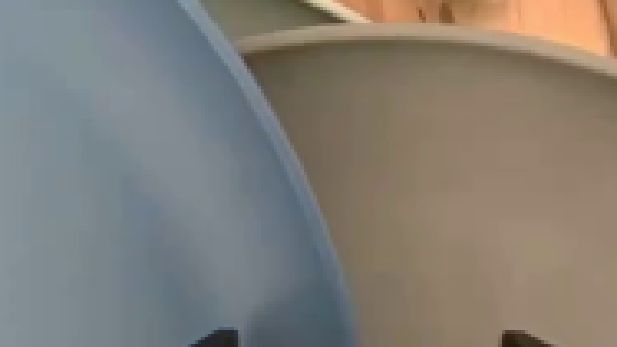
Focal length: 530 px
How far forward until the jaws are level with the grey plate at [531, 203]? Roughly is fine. 2 centimeters.
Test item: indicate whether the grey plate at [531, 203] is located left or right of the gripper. Right.
